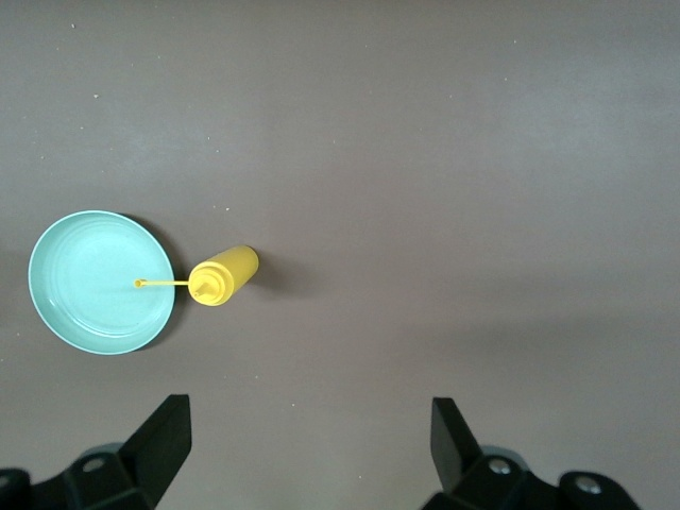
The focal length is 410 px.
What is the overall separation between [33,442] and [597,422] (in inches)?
32.96

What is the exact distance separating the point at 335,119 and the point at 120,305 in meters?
0.391

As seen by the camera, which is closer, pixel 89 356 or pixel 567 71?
pixel 567 71

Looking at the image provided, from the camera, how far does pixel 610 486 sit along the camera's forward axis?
0.094m

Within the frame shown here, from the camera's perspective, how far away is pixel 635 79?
521mm

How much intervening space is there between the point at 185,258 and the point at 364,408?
13.08 inches

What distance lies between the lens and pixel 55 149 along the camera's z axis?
547mm

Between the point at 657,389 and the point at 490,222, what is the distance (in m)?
0.347

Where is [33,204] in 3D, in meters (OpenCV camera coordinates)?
(-0.425, -0.072, 0.559)

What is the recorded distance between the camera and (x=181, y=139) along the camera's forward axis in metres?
0.542

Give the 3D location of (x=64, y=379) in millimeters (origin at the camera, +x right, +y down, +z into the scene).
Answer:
(-409, 180, 597)

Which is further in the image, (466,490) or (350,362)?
(350,362)

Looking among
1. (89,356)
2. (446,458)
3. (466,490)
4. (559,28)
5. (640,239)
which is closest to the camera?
(466,490)

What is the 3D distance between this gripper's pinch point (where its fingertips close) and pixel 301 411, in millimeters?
468

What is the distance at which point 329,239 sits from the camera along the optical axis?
55.8 centimetres

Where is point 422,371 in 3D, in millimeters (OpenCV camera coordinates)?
(113, 163, 584)

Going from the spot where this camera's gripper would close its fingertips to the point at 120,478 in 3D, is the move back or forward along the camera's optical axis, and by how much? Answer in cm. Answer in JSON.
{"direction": "back", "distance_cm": 6.2}

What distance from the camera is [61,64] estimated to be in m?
0.530

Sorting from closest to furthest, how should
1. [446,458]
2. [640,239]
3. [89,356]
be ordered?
[446,458] < [640,239] < [89,356]

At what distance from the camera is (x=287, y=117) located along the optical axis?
53.5 cm

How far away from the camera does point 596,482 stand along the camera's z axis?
0.094m

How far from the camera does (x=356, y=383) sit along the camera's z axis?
589mm

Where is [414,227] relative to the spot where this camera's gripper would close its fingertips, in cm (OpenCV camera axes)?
(10.7, -9.9, 38.9)

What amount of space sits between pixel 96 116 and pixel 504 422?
2.322 ft

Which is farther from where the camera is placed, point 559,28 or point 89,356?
point 89,356

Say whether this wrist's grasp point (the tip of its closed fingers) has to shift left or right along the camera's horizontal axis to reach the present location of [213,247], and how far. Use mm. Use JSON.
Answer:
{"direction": "left", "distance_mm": 167}

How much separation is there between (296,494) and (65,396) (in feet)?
1.227
